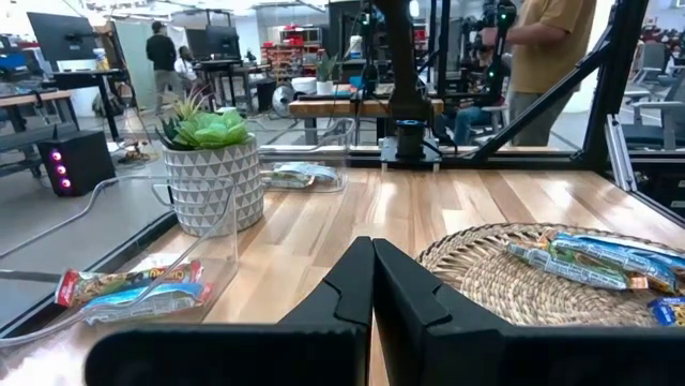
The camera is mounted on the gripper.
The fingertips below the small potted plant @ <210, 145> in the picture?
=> yes
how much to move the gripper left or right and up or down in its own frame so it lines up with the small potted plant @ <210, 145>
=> 19.0 cm left and 3.8 cm down
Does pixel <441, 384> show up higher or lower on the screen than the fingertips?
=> lower
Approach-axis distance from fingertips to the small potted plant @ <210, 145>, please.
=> 35.7 cm
